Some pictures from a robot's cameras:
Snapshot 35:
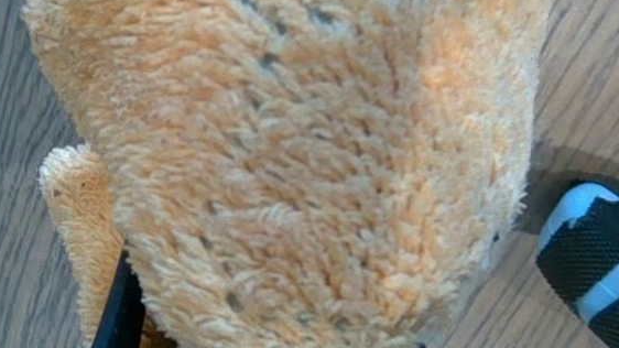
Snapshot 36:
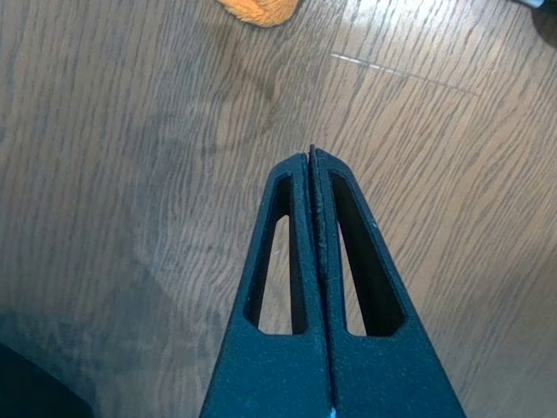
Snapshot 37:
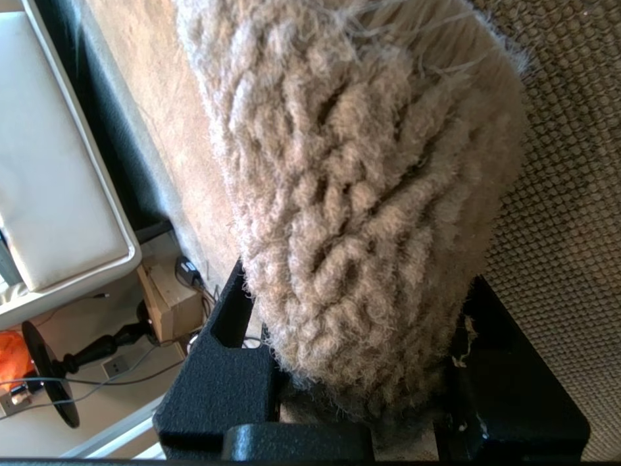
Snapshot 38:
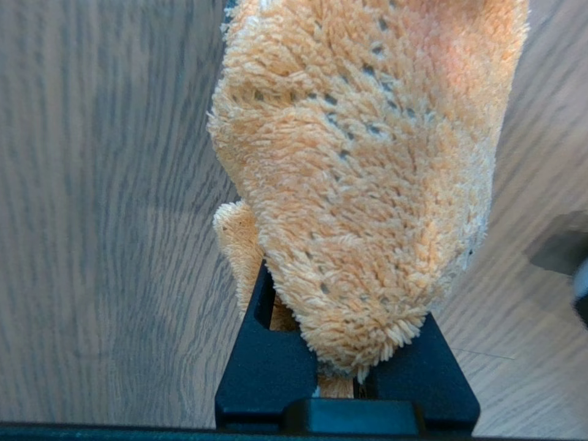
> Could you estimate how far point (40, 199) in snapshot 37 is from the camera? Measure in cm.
79.4 cm.
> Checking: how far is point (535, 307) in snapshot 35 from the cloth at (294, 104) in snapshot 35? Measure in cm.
25.6 cm.
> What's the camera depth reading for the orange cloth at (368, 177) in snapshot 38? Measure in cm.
7.4 cm.
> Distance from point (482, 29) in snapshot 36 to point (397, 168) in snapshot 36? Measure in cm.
12.4 cm.
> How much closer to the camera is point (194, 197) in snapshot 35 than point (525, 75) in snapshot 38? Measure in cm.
7.1 cm.
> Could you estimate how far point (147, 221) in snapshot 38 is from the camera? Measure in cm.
19.7 cm.
